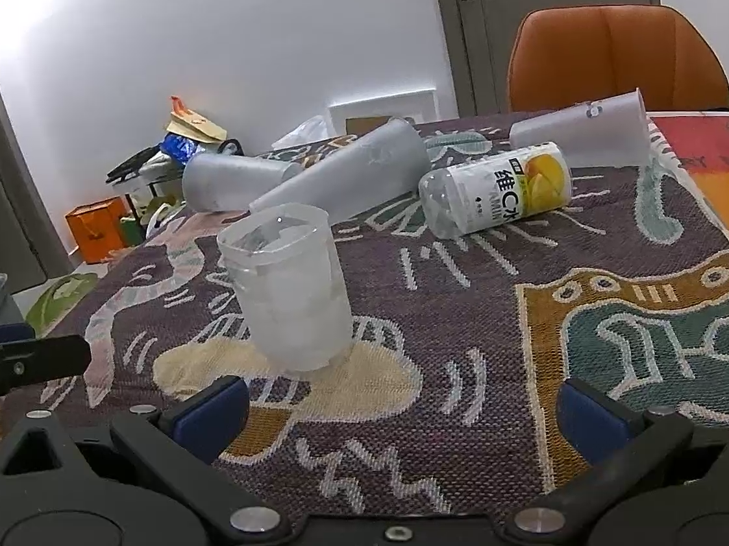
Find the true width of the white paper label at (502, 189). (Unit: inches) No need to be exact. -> About 2in
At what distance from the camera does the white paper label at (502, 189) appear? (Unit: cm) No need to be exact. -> About 39cm
